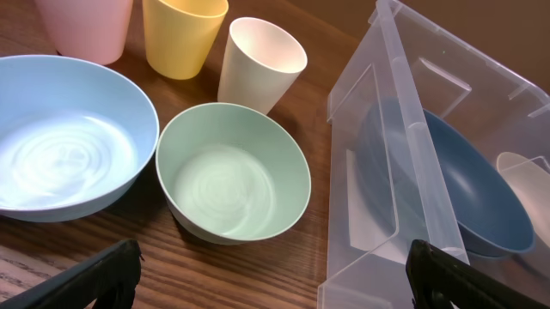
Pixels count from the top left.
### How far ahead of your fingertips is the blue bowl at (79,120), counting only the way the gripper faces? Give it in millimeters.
137 millimeters

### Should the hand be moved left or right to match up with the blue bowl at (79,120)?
Left

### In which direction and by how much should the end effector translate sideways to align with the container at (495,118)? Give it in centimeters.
31.4 centimeters to the right

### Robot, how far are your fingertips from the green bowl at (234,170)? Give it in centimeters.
16.4 centimeters

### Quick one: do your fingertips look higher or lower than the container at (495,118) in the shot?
Lower

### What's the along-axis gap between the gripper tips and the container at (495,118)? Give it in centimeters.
31.0 centimeters

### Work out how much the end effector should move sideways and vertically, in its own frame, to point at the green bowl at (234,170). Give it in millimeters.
38 millimeters to the left, 52 millimeters down

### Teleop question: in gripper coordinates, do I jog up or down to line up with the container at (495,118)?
Down

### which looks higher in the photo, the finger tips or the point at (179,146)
The point at (179,146)

